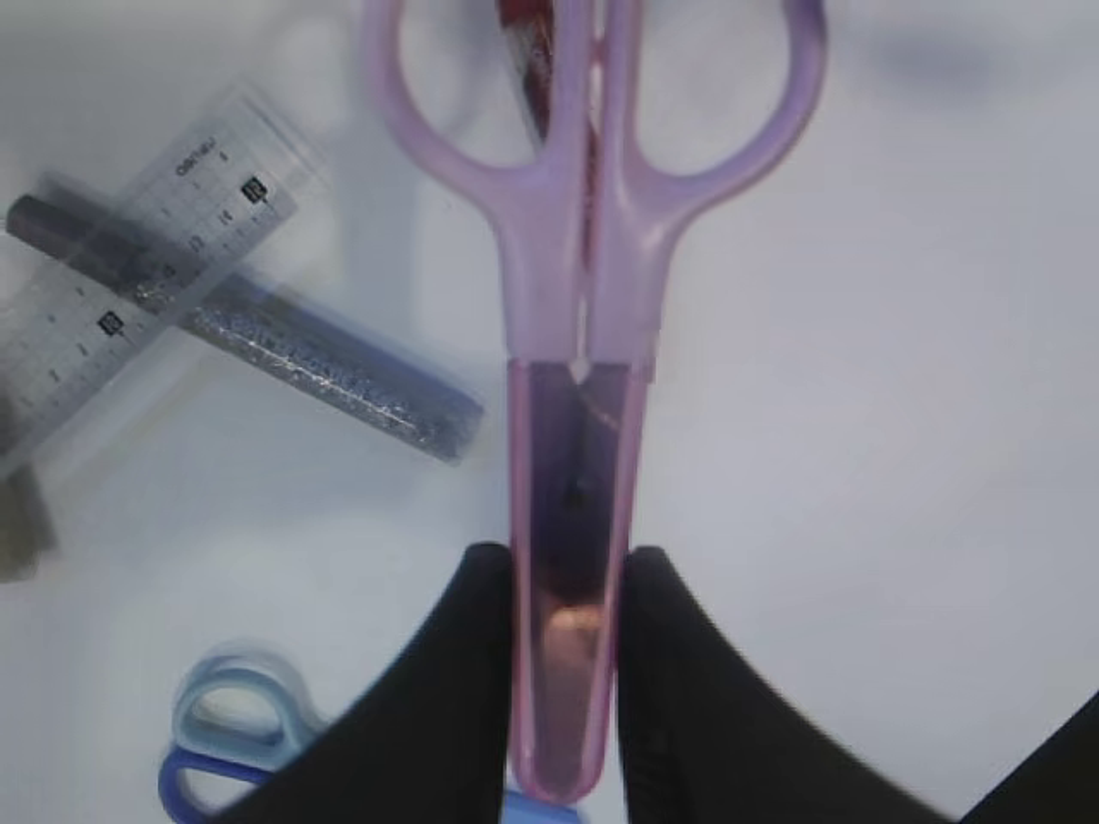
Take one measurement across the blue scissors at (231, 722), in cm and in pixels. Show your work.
Actual span ≈ 4.7 cm
Endpoints: (158, 774), (296, 677)
Span in pixels = sqrt((296 - 158)^2 + (774 - 677)^2) = 169 px
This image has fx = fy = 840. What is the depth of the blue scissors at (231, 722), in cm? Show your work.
Distance from the camera = focal length * actual span / span in pixels = 840 * 4.7 / 169 = 23.4 cm
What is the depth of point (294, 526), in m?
0.24
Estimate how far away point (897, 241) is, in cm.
23.1
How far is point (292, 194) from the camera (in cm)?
22.4
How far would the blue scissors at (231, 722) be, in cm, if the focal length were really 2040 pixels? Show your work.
Distance from the camera = focal length * actual span / span in pixels = 2040 * 4.7 / 169 = 56.7 cm
